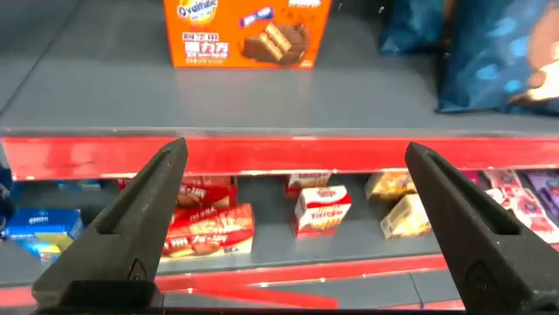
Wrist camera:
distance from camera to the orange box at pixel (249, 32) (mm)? 298 millimetres
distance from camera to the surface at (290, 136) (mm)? 273 millimetres
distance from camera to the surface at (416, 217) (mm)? 595 millimetres
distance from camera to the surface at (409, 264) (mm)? 655 millimetres
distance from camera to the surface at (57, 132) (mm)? 240 millimetres
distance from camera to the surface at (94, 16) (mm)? 367 millimetres
